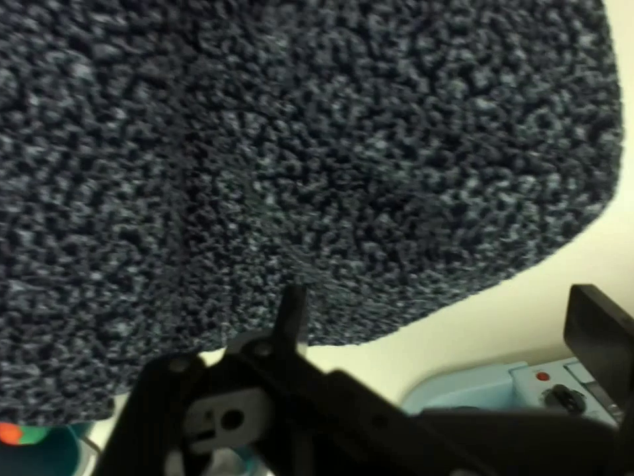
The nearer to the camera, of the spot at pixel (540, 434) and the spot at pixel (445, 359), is the spot at pixel (540, 434).
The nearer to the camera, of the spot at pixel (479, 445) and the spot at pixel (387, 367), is the spot at pixel (479, 445).
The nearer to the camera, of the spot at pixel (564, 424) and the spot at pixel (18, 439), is the spot at pixel (564, 424).
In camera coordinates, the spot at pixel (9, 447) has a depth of 463 millimeters.
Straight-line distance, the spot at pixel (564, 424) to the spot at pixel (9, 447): 523 millimeters.
